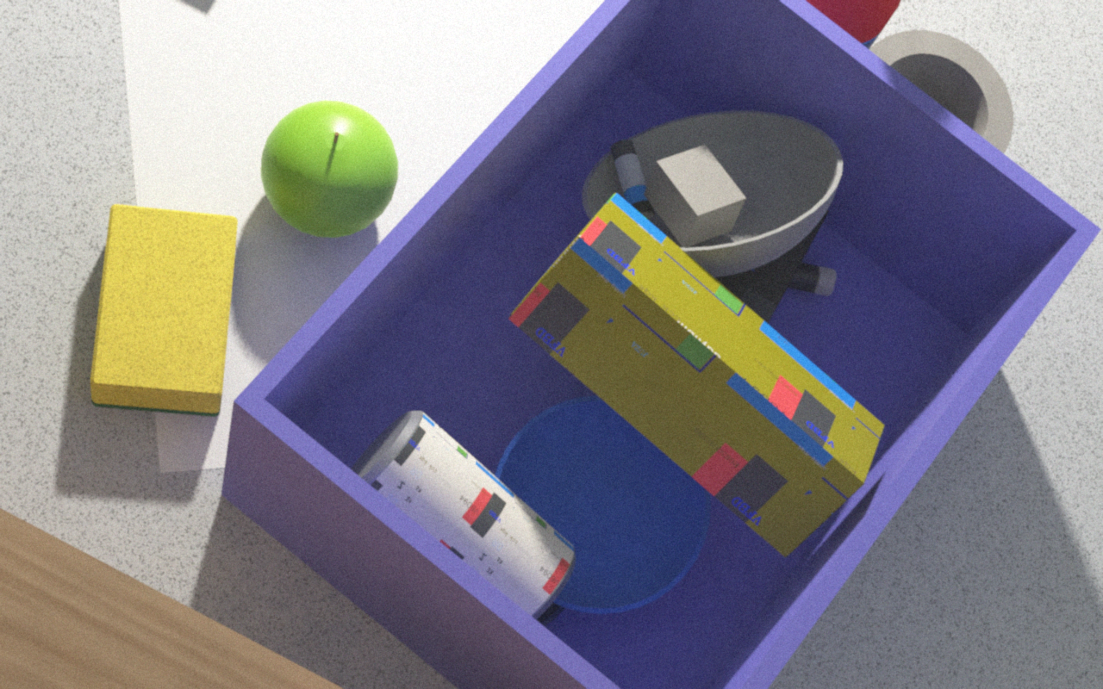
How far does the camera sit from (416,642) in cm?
114.6

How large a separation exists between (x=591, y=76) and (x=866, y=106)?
0.164 m

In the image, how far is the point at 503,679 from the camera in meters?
1.088

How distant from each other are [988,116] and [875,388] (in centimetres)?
19.5

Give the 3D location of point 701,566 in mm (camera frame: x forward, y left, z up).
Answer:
(1214, -90, -133)

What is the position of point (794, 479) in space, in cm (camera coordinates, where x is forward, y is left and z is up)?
(108.5, -13.0, -7.2)

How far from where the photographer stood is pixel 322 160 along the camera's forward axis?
1181mm

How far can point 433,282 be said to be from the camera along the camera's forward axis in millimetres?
1238

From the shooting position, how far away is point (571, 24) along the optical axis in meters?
1.331

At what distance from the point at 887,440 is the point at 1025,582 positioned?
0.122 metres

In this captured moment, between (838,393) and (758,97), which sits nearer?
(838,393)

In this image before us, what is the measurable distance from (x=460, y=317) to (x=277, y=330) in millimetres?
111

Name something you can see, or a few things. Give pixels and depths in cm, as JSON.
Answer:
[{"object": "block", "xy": [694, 195], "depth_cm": 117.7}, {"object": "bowl", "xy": [607, 504], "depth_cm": 118.5}]

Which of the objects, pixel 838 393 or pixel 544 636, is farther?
pixel 838 393

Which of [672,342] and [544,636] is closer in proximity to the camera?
[544,636]

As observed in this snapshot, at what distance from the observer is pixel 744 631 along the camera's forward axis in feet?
3.952

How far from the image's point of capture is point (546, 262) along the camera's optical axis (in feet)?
4.148

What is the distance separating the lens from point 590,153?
1.297 metres
